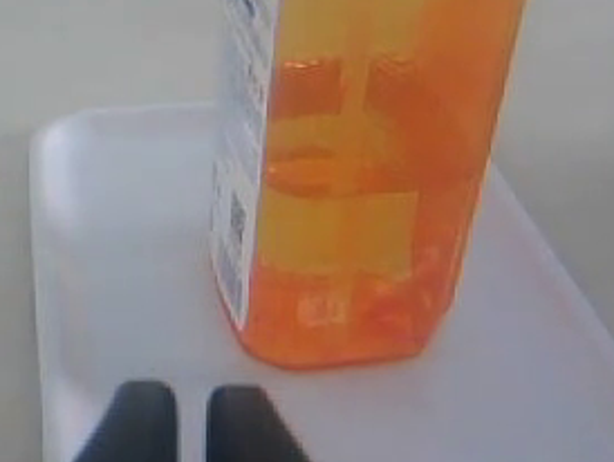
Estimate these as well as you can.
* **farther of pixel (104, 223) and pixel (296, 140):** pixel (104, 223)
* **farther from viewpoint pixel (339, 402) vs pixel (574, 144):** pixel (574, 144)
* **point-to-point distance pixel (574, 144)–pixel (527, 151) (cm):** 2.4
